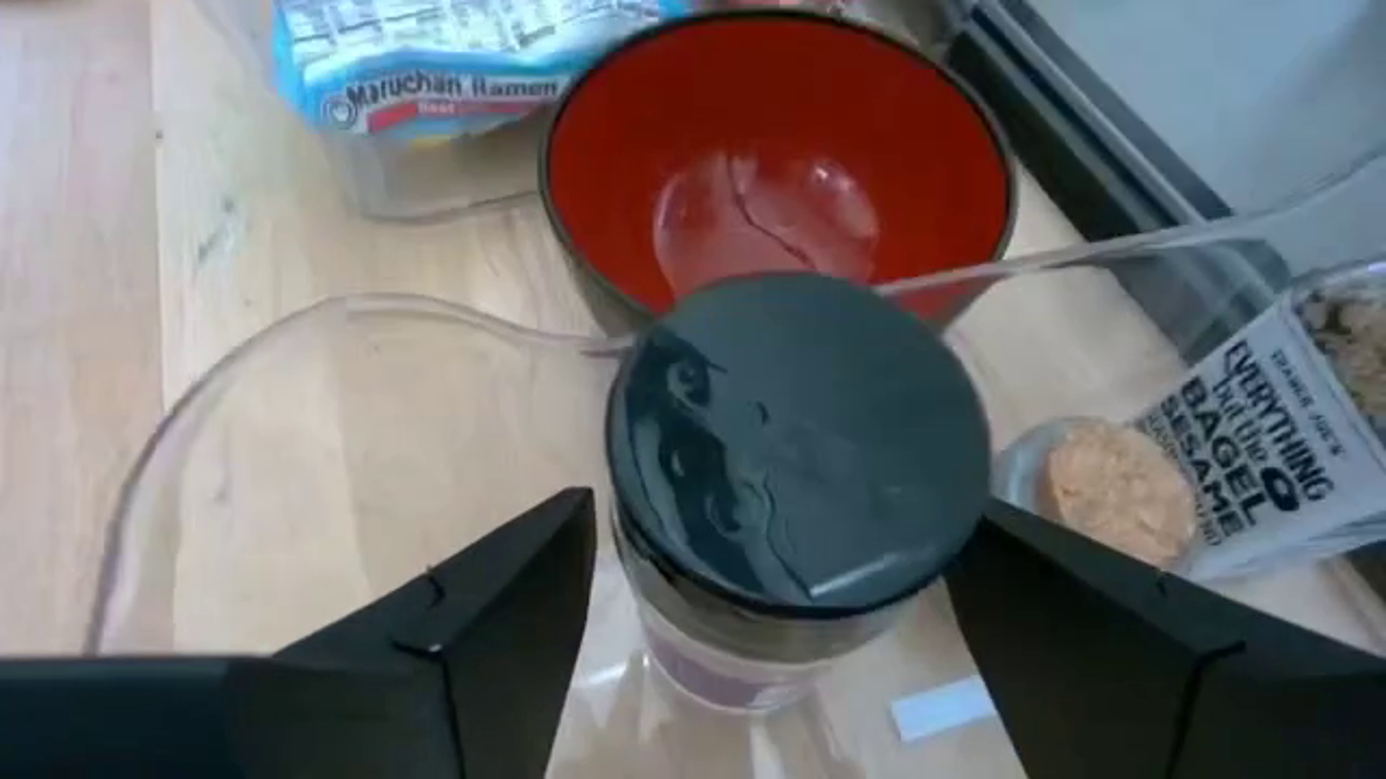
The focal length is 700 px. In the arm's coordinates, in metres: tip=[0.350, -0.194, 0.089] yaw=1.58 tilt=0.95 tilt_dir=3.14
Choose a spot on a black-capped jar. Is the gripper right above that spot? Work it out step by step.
Black-capped jar: at (791, 487)
Spot straight below the gripper: (763, 510)
Error right in the image: about -0.001 m
Error up in the image: about -0.012 m, ignoring height (the point only appears above the landing spot because of the viewpoint)
Image right, in the arm's axes = (cos(yaw), sin(yaw)) = (cos(1.58), sin(1.58)) = (-0.009, 1.000)
Image up, in the arm's axes = (-sin(yaw), cos(yaw)) = (-1.000, -0.009)
Move = error right * image right + error up * image up = -0.001 * (-0.009, 1.000) + (-0.012) * (-1.000, -0.009) = (0.012, -0.001) m
New position = tip + move = (0.350, -0.194) + (0.012, -0.001) = (0.362, -0.195) m
Distance to move = sqrt(0.012^2 + (-0.001)^2) = 0.012 m
Lined up (within 0.02 m)? 0.012 < 0.02, so yes
